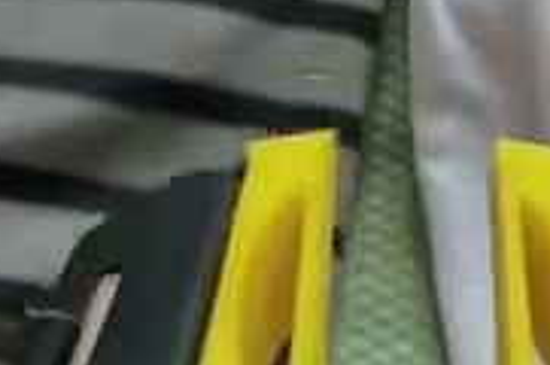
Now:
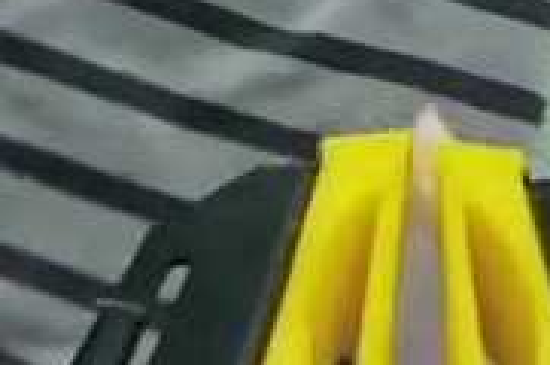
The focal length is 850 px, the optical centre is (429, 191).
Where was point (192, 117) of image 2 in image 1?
out of view
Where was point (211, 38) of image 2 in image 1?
out of view
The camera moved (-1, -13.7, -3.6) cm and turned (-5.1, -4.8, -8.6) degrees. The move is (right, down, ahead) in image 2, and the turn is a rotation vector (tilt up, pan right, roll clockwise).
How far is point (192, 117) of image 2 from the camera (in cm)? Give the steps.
In image 1: out of view, so can't triangulate
Estimated depth ≈ 34.2 cm
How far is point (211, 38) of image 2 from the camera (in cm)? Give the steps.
In image 1: out of view, so can't triangulate
Estimated depth ≈ 35.1 cm
